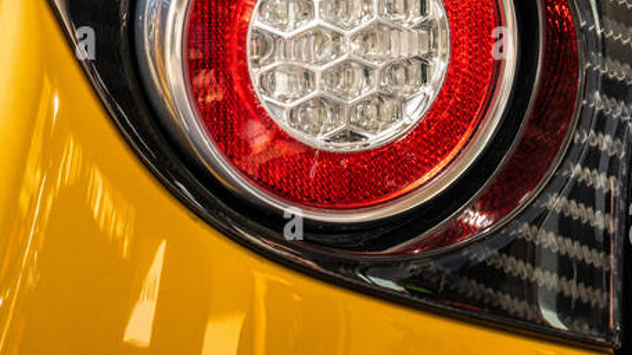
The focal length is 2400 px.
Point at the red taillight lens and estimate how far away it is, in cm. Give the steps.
Position in the image: (333, 45)
Opposite edges: (150, 22), (510, 65)
Size in pixels = √((510 − 150)² + (65 − 22)²) = 363 px
Physical size ≈ 11.9 cm
Depth = focal length × physical size ÷ size in pixels = 2400 × 11.9 ÷ 363 = 78.7 cm
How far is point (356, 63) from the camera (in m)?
0.790
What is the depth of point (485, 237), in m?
0.797
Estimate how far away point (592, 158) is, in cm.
79.7
